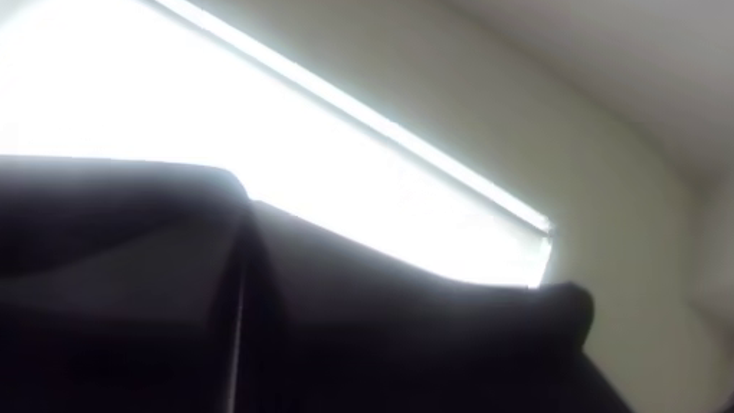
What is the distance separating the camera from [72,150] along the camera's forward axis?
2.672ft

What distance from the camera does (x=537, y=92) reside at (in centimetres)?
112.5

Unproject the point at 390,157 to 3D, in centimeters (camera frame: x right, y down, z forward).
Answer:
(4.9, -9.9, 101.6)

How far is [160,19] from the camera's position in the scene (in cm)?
92.9

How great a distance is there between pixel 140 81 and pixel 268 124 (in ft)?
0.904

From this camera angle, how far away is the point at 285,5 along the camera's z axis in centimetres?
99.8

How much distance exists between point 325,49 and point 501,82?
420 millimetres

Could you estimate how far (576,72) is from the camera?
111.6 centimetres

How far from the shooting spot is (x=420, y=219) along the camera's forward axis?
3.316 ft

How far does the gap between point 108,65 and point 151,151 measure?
0.214 metres

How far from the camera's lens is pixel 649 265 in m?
1.126

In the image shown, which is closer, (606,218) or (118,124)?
(118,124)

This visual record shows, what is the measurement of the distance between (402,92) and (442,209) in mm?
259

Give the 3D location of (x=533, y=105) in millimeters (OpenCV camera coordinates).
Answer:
(400, -215, 1115)

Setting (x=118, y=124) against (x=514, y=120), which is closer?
(x=118, y=124)

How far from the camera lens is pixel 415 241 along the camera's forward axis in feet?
3.270

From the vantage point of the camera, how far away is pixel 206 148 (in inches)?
35.61

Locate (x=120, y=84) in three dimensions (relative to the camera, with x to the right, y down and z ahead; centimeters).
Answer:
(-48.8, -23.2, 87.2)

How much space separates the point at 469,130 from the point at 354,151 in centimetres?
26.3

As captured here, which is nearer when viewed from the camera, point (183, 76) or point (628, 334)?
point (183, 76)

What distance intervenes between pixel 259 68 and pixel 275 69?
0.111 ft
